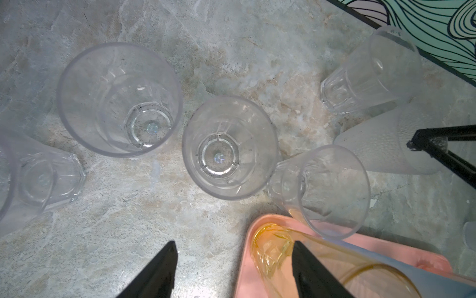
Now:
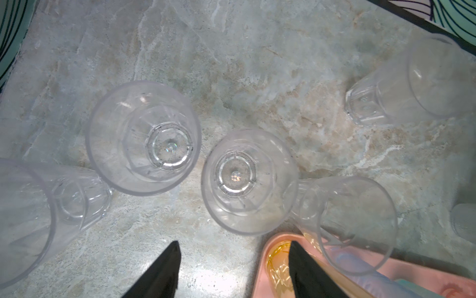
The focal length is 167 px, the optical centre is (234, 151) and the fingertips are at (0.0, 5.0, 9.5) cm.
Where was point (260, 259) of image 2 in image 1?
[245, 242]
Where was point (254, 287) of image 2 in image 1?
[239, 273]
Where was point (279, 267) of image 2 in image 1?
[264, 245]
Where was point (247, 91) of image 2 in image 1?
[229, 77]
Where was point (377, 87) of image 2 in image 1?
[346, 73]
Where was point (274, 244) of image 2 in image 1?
[259, 226]
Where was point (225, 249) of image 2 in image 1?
[209, 233]
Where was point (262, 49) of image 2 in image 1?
[243, 39]
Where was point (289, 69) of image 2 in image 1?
[268, 60]
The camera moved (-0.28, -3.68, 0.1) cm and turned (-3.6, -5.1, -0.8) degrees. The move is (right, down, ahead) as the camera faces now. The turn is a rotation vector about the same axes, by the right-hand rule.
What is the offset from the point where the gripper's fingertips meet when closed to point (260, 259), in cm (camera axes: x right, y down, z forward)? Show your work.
In image 1: (245, 242)
Lens distortion: small
With the camera's turn undone = (245, 242) rotated by (3.6, 5.1, 0.8) degrees = (258, 230)
Parallax in y = 230 − 259 = -29 px
Pixels from centre = 230 − 151 = 79 px
Depth = (focal length × move down − pixels from centre × move ahead) ÷ parallax = (167 × (-3.68) − 79 × 0.1) ÷ (-29) = (-614.56 − 7.9) ÷ (-29) = -622.46 ÷ (-29) = 21.5 cm
Right of the camera ≈ 3.3 cm
Down from the camera ≈ 12.9 cm
Offset = (right, down, depth) − fingertips = (3.3, 12.9, 21.5) − (0.0, 5.0, 9.5) = (3.3, 7.9, 12.0) cm
Would closing now pinch that exact spot? no
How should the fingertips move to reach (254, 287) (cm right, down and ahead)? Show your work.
In image 1: (239, 273)
Lens distortion: small
With the camera's turn undone = (239, 273) rotated by (3.6, 5.1, 0.8) degrees = (252, 258)
Parallax in y = 258 − 287 = -29 px
Pixels from centre = 258 − 151 = 107 px
Depth = (focal length × move down − pixels from centre × move ahead) ÷ parallax = (167 × (-3.68) − 107 × 0.1) ÷ (-29) = (-614.56 − 10.7) ÷ (-29) = -625.26 ÷ (-29) = 21.6 cm
Right of the camera ≈ 2.6 cm
Down from the camera ≈ 16.5 cm
Offset = (right, down, depth) − fingertips = (2.6, 16.5, 21.6) − (0.0, 5.0, 9.5) = (2.6, 11.5, 12.1) cm
Would closing now pinch that exact spot? no
